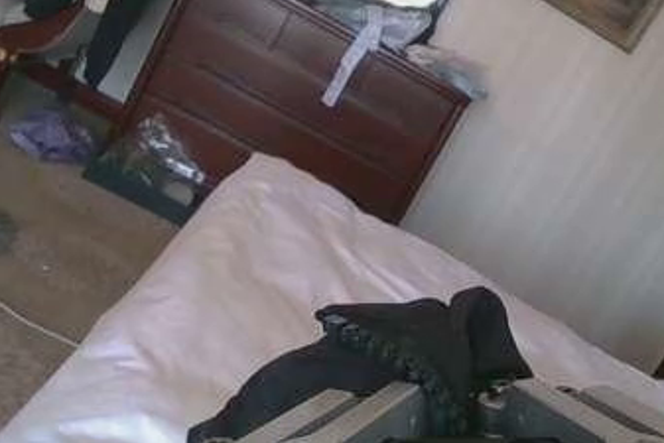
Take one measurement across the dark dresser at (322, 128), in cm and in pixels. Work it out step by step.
True size ~ 113.7 cm
Edges: (159, 38), (420, 182)
Size in pixels = sqrt((420 - 159)**2 + (182 - 38)**2) = 298 px
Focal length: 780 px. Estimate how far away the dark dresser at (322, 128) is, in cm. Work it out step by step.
Distance = focal length * true size / size in pixels = 780 * 113.7 / 298 = 297.6 cm
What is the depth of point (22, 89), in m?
3.069
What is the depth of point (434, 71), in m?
3.036
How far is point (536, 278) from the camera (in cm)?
374.8
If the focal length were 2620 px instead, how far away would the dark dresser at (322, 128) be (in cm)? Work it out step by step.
Distance = focal length * true size / size in pixels = 2620 * 113.7 / 298 = 999.6 cm
